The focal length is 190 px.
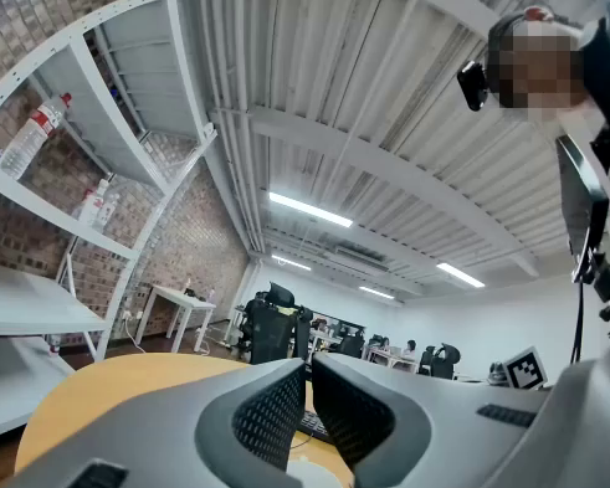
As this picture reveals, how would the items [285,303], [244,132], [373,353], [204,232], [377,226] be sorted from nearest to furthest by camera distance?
[285,303]
[244,132]
[204,232]
[377,226]
[373,353]

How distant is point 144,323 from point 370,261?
4.006 m

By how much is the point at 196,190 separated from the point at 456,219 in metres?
3.059

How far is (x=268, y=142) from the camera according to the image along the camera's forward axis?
7.366 ft

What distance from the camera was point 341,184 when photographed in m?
2.571

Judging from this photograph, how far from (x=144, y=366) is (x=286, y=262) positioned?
14.479 feet

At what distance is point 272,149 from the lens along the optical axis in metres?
2.354

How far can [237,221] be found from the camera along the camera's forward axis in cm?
350.5

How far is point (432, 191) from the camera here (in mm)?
1818

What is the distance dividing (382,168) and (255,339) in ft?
6.356

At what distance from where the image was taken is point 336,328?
3958mm

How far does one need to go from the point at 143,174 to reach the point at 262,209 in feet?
9.759

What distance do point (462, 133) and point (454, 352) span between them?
1.936 meters

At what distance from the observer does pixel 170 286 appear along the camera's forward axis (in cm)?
205.0

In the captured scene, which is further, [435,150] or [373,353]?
[373,353]

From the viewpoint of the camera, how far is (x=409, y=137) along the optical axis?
1624 mm

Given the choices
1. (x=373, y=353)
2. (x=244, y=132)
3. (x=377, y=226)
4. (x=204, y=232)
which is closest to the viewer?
(x=244, y=132)

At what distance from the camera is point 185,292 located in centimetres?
213.3

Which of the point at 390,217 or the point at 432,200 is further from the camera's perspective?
the point at 390,217

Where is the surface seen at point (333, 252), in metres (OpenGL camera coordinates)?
(0.627, -0.186, -4.078)

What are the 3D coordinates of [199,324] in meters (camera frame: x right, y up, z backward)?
(-2.062, -1.519, -3.138)

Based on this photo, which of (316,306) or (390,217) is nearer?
(390,217)

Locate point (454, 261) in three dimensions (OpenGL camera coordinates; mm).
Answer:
(2928, -270, -3098)
